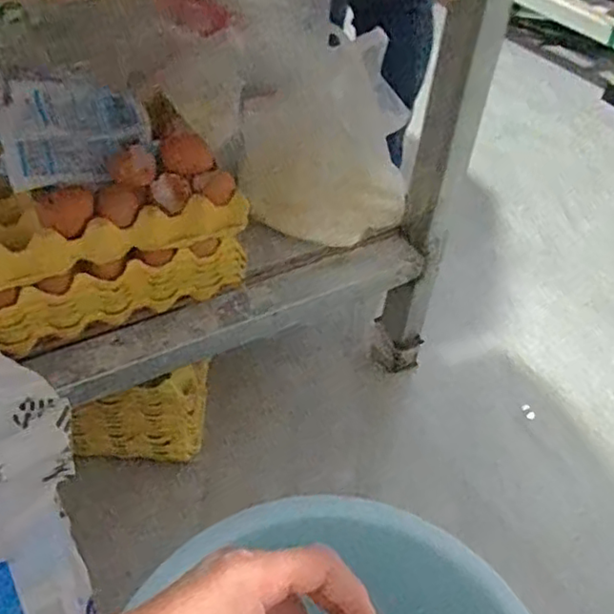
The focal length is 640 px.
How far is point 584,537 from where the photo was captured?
84.3 centimetres

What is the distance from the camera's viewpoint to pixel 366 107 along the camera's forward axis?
2.636 feet

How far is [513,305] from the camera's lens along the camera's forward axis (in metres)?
1.11

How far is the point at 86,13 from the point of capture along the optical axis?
3.076 ft

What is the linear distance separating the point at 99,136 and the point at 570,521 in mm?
765

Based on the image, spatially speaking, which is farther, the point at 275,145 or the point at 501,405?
the point at 501,405

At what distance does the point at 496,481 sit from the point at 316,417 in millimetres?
282

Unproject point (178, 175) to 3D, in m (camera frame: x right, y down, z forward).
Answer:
(-0.133, -0.136, 0.662)

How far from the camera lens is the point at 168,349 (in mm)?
711

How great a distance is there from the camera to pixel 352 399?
3.254 feet

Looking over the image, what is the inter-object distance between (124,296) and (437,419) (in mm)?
553

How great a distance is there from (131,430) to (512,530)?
53.1cm

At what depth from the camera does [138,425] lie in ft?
2.57

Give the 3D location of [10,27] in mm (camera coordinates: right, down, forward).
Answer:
(-432, -408, 930)

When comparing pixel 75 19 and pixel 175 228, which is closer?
pixel 175 228

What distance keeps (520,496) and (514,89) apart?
1.22 meters

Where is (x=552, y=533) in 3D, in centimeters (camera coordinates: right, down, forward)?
(33.2, 30.6, 86.2)

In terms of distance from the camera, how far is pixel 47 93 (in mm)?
650

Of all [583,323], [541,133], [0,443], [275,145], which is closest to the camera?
[0,443]

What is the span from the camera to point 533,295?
1.14 m

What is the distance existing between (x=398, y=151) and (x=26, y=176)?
18.17 inches

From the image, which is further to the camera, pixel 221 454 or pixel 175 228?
pixel 221 454

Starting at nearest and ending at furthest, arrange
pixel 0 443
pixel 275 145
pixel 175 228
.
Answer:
1. pixel 0 443
2. pixel 175 228
3. pixel 275 145
